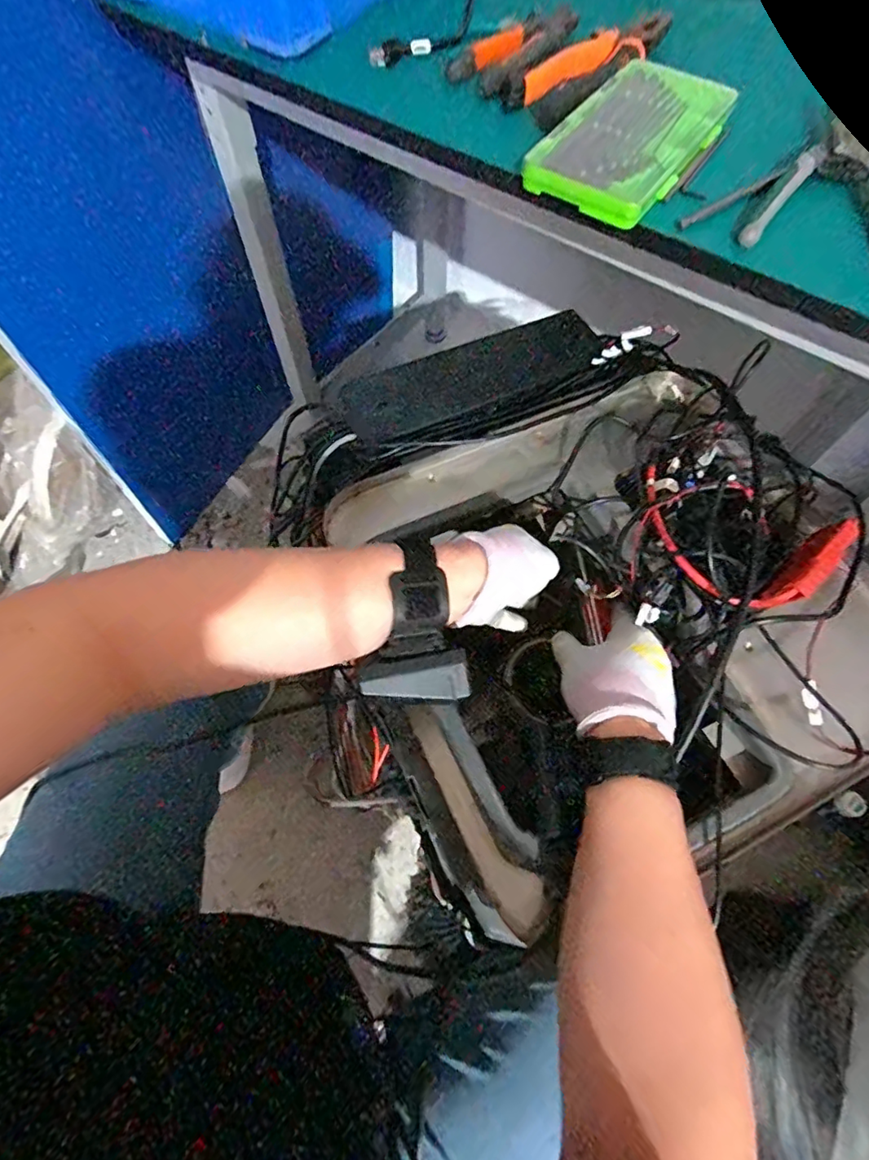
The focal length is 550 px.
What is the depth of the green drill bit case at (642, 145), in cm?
43.2
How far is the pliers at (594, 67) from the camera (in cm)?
47.8
